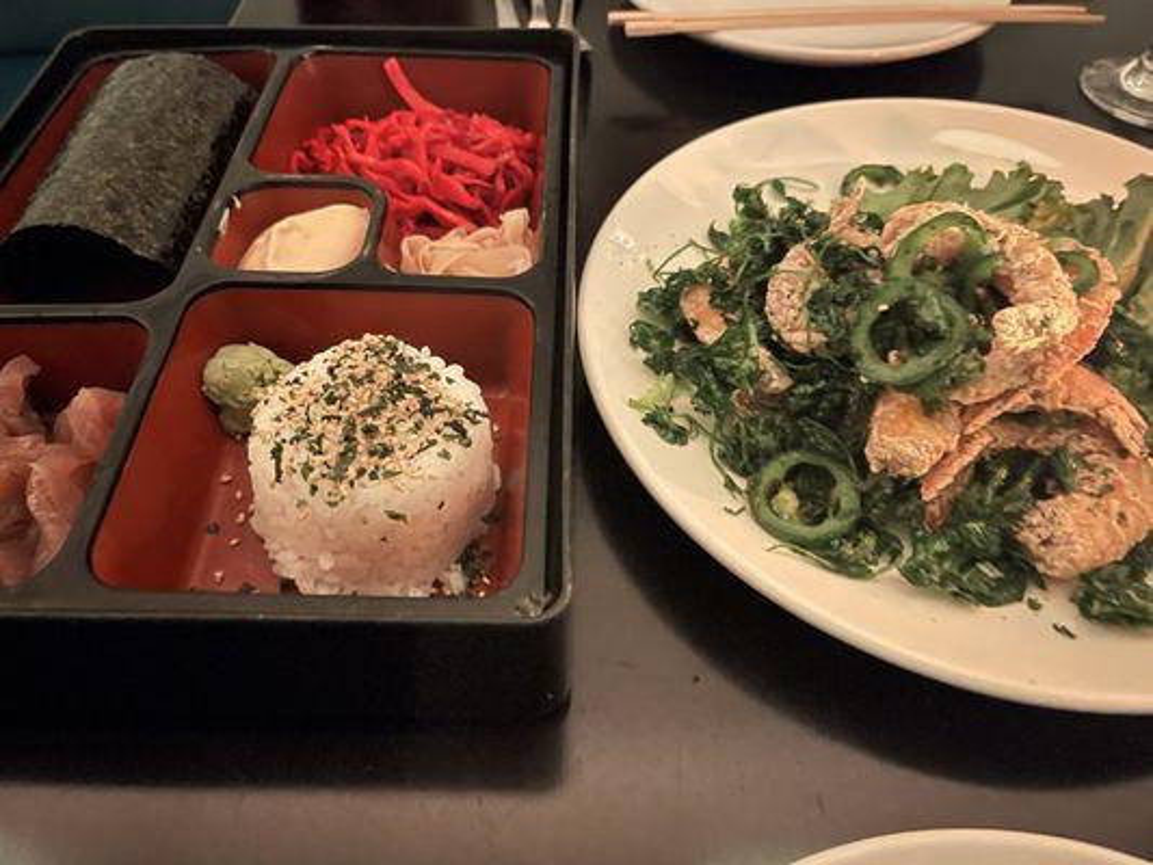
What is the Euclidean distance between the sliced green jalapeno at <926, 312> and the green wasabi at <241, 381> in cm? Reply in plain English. About 18.4 cm apart.
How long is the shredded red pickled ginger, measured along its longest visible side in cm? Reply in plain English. around 7.7 cm
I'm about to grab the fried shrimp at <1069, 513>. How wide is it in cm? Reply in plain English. It measures about 3.9 cm.
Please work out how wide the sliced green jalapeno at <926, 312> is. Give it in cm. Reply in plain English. Probably around 3.0 cm.
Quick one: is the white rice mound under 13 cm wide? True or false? true
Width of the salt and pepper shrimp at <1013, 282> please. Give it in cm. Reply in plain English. About 4.4 cm, judging by the image.
